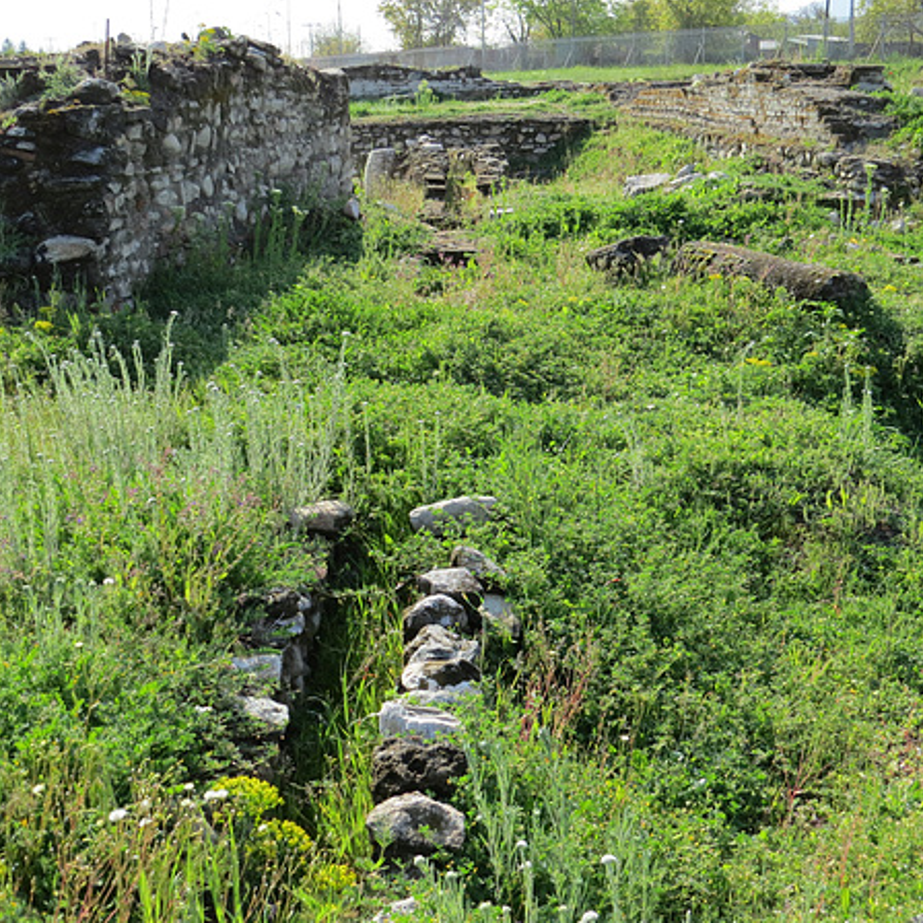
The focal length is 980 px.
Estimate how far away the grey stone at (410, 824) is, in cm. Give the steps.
Edge pixels: (366, 825), (464, 819)
Actual size: about 28.6 cm
Size in pixels = sqrt((464 - 366)^2 + (825 - 819)^2) = 98 px
Distance from the camera = focal length * actual size / size in pixels = 980 * 28.6 / 98 = 286.0 cm
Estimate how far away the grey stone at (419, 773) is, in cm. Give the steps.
Edge pixels: (371, 770), (467, 765)
Actual size: about 29.9 cm
Size in pixels = sqrt((467 - 371)^2 + (770 - 765)^2) = 96 px
Distance from the camera = focal length * actual size / size in pixels = 980 * 29.9 / 96 = 305.2 cm
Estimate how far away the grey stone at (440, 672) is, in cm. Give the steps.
Edge pixels: (400, 678), (478, 670)
Actual size: about 28.3 cm
Size in pixels = sqrt((478 - 400)^2 + (678 - 670)^2) = 78 px
Distance from the camera = focal length * actual size / size in pixels = 980 * 28.3 / 78 = 355.6 cm
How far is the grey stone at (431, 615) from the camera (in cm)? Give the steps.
Edge pixels: (402, 623), (465, 610)
Actual size: about 25.6 cm
Size in pixels = sqrt((465 - 402)^2 + (623 - 610)^2) = 64 px
Distance from the camera = focal length * actual size / size in pixels = 980 * 25.6 / 64 = 392.0 cm
